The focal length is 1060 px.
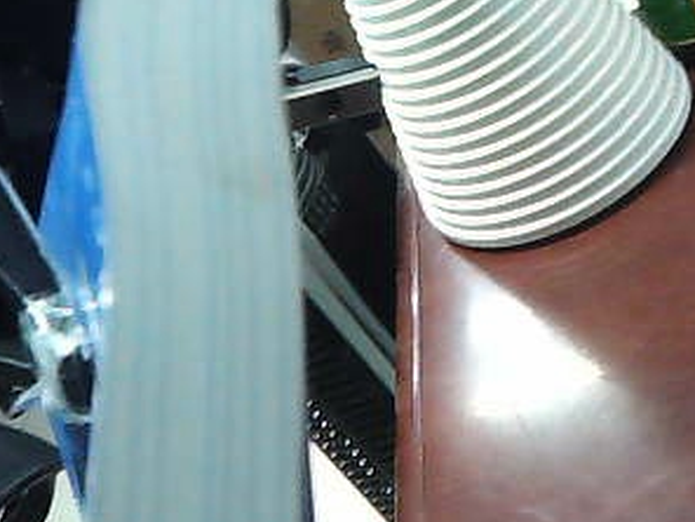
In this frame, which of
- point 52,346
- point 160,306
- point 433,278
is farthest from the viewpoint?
point 433,278

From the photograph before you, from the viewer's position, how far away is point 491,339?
0.568 meters

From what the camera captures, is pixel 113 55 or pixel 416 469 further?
pixel 416 469

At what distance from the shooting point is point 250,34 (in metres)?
0.092

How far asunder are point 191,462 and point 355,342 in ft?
1.926

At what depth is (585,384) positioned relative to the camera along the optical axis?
507 mm

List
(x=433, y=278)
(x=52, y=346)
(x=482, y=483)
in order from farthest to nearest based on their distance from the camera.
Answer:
(x=433, y=278), (x=482, y=483), (x=52, y=346)

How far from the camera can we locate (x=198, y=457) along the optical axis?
83 millimetres

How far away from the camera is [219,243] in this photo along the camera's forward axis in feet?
0.278

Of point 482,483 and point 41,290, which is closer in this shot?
point 41,290

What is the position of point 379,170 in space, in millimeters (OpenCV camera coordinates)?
(21, -61, 716)

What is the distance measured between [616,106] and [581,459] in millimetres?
197

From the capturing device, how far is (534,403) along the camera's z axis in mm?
517

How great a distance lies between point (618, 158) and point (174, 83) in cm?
51.2

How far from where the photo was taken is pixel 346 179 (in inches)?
27.03

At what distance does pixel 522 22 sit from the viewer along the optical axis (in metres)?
0.547

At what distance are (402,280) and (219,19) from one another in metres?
0.564

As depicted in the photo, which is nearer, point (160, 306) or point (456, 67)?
point (160, 306)

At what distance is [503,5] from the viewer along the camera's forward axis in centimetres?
54.4

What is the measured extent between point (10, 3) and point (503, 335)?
14.90 inches

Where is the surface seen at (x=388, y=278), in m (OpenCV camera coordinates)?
(0.026, 0.011, 0.687)

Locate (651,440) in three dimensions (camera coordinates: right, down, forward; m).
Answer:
(0.128, 0.075, 0.462)

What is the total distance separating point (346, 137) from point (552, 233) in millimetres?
170
